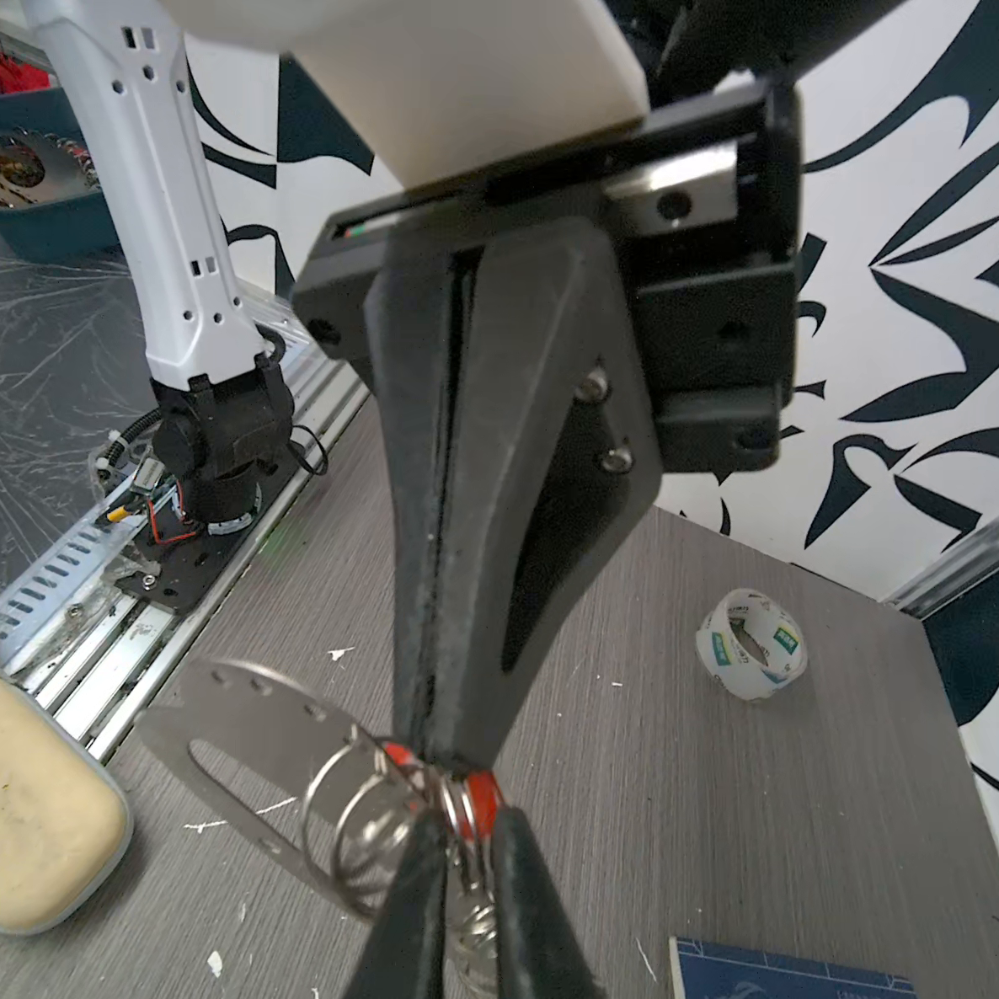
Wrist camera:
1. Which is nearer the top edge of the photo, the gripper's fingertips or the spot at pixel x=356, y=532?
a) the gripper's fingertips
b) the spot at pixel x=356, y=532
b
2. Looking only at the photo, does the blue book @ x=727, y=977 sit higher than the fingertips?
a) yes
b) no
b
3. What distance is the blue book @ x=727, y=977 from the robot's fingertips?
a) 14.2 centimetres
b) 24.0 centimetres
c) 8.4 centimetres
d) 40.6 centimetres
d
